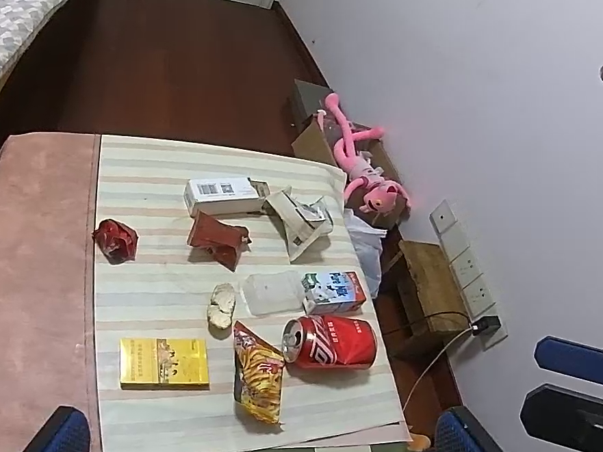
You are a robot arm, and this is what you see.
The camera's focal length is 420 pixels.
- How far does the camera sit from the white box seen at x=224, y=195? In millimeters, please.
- 598 mm
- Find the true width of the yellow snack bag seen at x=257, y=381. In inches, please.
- 2.2 in
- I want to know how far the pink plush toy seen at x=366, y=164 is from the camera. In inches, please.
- 48.0 in
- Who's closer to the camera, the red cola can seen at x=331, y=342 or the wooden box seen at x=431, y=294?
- the red cola can
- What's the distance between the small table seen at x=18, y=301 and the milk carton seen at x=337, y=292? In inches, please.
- 16.6 in
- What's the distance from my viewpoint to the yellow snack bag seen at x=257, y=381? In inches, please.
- 18.2 in
